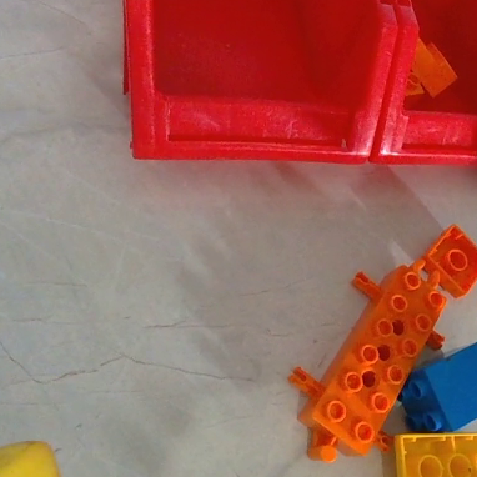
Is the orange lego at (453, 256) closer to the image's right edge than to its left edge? yes
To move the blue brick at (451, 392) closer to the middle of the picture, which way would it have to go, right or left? left
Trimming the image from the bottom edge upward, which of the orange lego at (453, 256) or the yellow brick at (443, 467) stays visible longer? the orange lego
